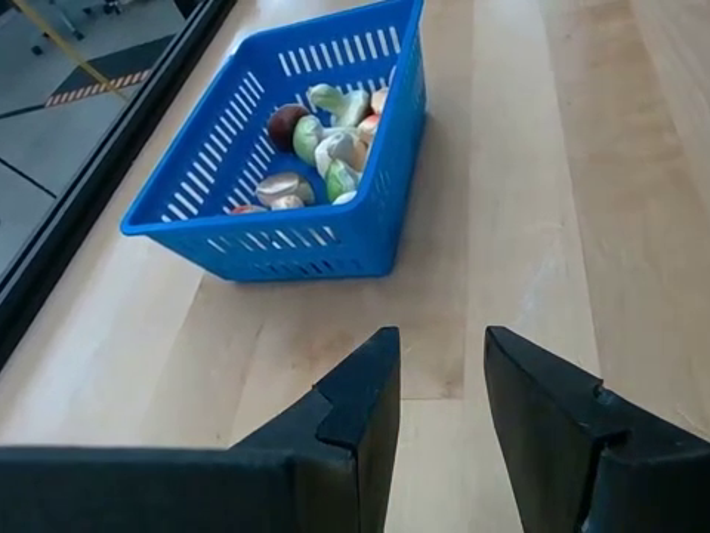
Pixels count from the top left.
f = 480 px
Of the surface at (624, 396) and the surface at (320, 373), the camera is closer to the surface at (624, 396).
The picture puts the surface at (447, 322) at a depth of 18.8 cm.
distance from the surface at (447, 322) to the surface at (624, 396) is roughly 6.8 cm
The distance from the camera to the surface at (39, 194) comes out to 240.7 cm.
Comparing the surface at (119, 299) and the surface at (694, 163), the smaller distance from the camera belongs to the surface at (694, 163).
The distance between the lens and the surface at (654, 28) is 24.8 cm.
